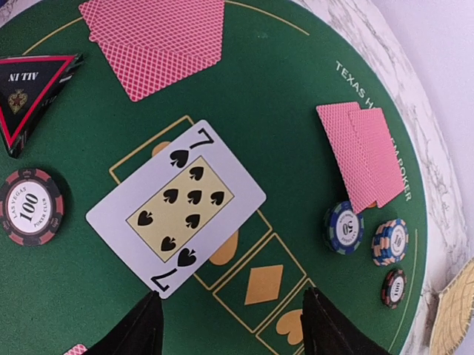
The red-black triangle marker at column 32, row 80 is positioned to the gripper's left.
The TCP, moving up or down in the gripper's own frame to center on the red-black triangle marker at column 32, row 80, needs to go 9 cm up.
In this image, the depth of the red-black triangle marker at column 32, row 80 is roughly 10 cm.
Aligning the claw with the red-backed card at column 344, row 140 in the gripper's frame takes 9 cm right and 3 cm up.
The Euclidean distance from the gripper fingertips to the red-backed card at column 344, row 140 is 15 cm.
